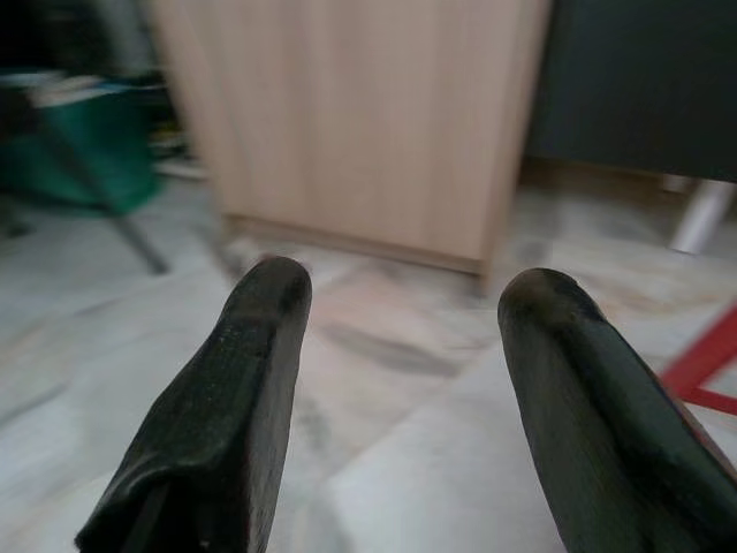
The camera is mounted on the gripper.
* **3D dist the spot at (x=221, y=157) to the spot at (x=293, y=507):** 61.6 cm
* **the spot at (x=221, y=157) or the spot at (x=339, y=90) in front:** the spot at (x=339, y=90)
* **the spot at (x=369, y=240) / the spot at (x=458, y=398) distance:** 33.8 cm
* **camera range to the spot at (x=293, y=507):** 62.5 cm
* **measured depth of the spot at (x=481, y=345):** 82.0 cm
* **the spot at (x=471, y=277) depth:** 93.7 cm
